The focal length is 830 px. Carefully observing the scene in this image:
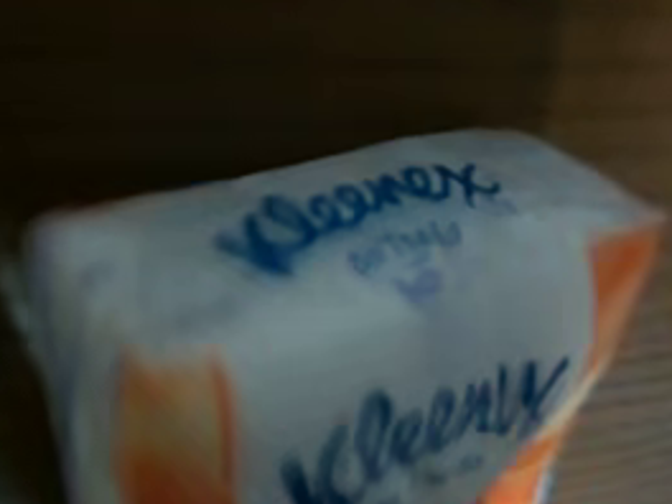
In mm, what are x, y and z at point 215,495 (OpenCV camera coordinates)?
(-10, 19, 63)

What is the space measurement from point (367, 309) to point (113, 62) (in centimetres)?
3.1

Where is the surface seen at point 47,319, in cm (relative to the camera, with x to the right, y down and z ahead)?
(-2.7, 0.6, 7.4)

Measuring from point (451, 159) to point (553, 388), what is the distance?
0.083 ft

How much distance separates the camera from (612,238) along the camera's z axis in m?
0.09

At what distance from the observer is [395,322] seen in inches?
2.69

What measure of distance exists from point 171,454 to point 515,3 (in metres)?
0.06

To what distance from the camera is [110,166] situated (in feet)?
0.25

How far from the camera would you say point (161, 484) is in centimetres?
6.4

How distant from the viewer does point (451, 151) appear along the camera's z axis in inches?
3.48

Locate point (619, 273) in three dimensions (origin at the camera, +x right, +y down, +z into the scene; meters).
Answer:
(0.030, 0.002, 0.090)

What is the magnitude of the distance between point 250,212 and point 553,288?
2.9 cm

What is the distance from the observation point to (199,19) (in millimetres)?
74

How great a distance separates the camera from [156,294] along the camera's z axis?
2.54 inches

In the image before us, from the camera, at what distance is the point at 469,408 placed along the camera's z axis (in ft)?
0.24

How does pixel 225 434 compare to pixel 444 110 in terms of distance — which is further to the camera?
pixel 444 110

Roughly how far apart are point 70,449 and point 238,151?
0.03 meters

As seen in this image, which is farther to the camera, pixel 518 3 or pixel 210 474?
pixel 518 3

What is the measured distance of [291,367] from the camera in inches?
2.49
